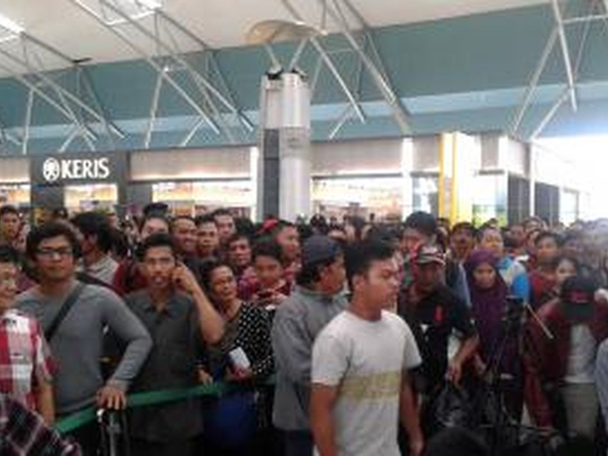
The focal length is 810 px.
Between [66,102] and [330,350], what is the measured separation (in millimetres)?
24131

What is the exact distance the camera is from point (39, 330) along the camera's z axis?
3163 mm

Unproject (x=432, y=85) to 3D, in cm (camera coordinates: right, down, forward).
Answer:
(314, -350, 1970)

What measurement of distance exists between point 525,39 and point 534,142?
2767 mm

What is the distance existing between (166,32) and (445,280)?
59.4 ft

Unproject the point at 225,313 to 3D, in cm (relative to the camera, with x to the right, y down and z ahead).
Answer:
(-40, 44, 417)

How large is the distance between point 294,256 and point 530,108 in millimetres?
14903

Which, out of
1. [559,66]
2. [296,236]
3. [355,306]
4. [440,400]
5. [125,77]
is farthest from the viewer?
[125,77]

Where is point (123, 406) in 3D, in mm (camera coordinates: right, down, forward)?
(-759, 753, 3411)

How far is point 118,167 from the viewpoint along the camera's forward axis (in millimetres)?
17300

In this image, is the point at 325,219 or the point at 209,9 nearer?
the point at 325,219

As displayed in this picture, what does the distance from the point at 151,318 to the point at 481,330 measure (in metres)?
2.53

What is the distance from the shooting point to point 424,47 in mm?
19331

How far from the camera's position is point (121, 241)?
5.37 meters

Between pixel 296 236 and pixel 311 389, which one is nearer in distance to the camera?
pixel 311 389

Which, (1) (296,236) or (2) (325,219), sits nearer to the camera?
(1) (296,236)

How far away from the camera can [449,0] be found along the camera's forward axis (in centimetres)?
1787

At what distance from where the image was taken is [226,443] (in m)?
3.91

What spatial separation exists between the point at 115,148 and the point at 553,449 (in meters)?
22.0

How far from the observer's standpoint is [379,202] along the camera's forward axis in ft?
51.7

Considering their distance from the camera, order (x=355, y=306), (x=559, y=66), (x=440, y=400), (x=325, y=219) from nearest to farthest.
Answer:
(x=355, y=306), (x=440, y=400), (x=325, y=219), (x=559, y=66)

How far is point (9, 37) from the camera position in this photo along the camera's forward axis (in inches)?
915

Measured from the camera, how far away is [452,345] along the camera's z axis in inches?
188
